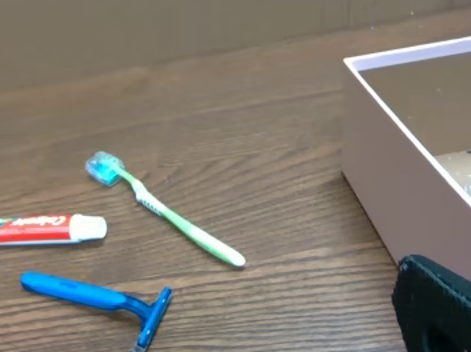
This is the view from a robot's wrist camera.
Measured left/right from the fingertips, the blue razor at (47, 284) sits 10 cm left.
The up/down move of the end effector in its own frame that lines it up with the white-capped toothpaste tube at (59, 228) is 15 cm down.
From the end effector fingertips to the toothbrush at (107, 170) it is 32 cm.
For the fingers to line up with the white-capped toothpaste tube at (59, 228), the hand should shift 10 cm left.
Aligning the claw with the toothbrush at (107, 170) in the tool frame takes 7 cm left and 15 cm down.
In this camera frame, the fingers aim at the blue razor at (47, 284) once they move down.
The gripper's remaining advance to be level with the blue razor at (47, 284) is 15 cm.
